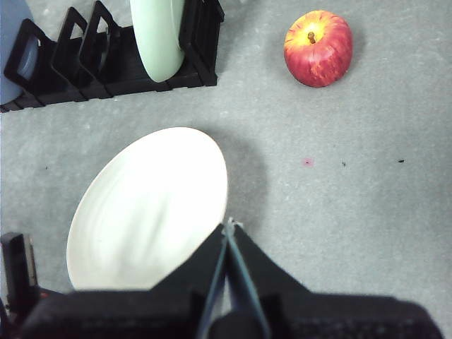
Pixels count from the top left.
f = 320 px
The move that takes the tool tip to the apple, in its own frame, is 8.7cm right, 7.0cm up and 22.6cm forward.
